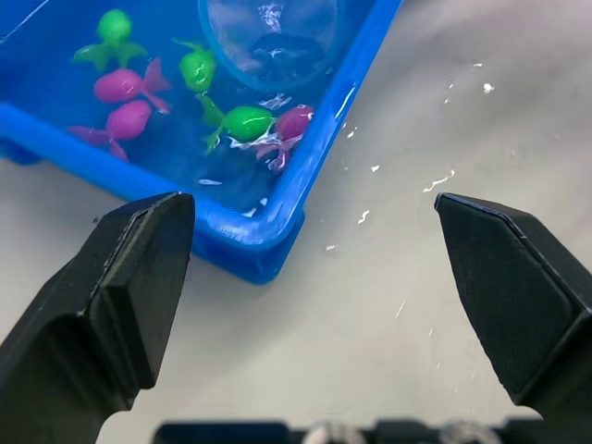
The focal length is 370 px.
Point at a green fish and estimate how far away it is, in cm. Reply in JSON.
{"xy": [114, 30], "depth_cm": 19.4}
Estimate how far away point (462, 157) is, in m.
0.223
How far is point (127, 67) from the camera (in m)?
0.198
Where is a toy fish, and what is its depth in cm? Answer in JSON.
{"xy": [198, 65], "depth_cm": 19.2}
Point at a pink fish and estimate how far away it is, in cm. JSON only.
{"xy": [122, 85], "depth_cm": 18.8}
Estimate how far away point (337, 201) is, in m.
0.205
